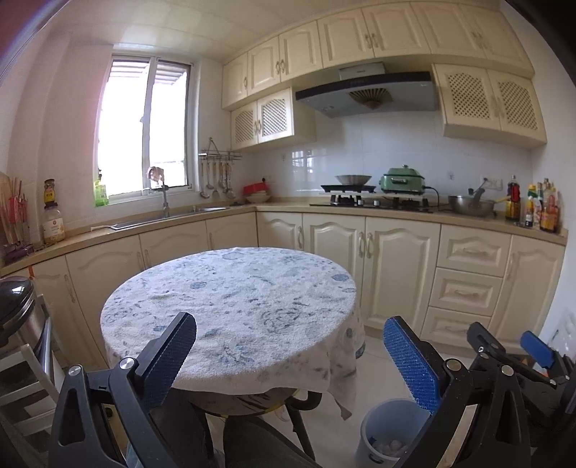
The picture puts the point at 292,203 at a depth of 1.6 m.
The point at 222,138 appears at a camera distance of 1.9 m.
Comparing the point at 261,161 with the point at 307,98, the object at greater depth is the point at 261,161.
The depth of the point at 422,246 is 1.0 m.
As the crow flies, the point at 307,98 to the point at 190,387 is 1.6 m.
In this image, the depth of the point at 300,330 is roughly 0.4 m.
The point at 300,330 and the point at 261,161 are 2.1 m apart.
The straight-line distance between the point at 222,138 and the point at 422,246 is 1.9 m.
